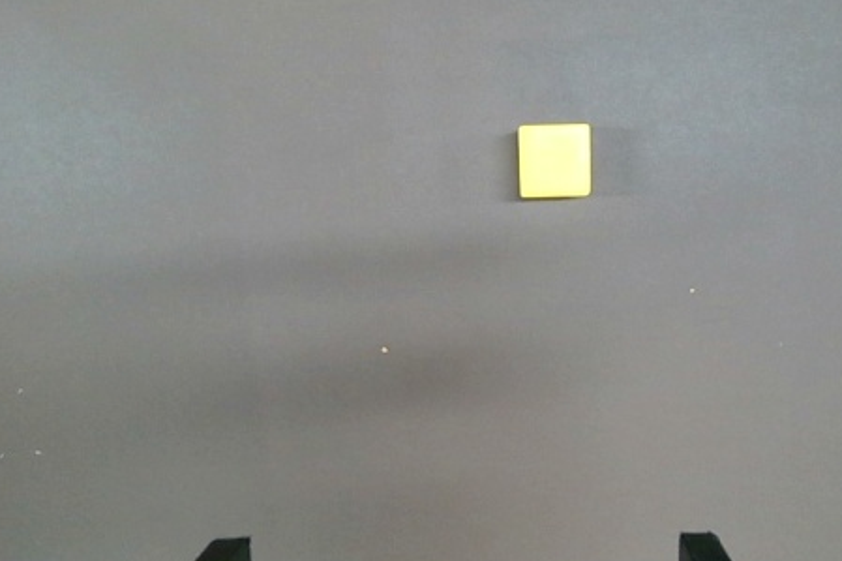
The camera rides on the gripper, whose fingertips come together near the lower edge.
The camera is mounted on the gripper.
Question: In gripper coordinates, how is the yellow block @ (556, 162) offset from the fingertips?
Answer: 4.3 centimeters right, 10.4 centimeters up, 35.5 centimeters forward

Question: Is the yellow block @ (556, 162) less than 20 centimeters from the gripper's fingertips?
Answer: no

